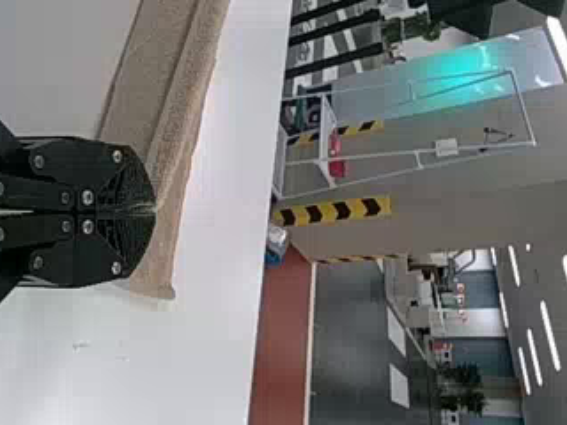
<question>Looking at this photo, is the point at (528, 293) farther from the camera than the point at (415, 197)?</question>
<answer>yes</answer>
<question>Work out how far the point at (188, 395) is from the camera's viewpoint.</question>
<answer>0.46 m</answer>
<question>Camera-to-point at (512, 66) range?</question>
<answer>2.46 m</answer>
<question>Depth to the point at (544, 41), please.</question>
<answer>2.46 m</answer>
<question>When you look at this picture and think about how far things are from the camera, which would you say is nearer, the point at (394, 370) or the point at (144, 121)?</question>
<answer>the point at (144, 121)</answer>
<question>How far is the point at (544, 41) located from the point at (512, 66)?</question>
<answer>0.26 m</answer>
